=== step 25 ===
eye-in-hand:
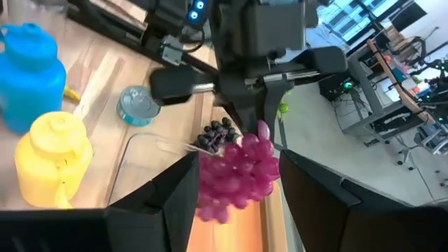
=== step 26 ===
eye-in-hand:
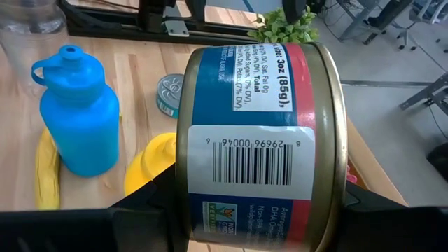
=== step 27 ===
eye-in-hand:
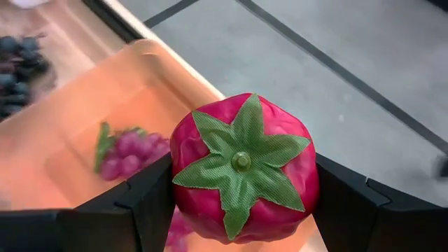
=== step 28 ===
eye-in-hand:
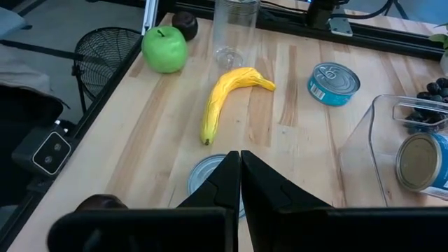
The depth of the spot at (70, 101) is 139.3 cm.
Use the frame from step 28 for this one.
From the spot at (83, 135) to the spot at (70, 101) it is 130.1 cm.
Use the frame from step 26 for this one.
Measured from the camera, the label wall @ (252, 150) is 5.8 cm away.
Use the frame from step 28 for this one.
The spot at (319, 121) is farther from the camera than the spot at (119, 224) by 35.4 cm.
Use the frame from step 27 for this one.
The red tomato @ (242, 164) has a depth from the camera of 7.6 cm.
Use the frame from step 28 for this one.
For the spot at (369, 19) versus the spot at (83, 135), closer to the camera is the spot at (83, 135).
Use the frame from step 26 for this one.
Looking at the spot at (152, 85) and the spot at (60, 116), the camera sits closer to the spot at (60, 116).
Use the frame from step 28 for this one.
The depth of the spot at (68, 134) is 31.2 cm.
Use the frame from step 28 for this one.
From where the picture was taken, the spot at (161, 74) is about 42.2 cm away.
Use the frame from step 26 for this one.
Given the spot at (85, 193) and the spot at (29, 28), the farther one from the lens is the spot at (85, 193).
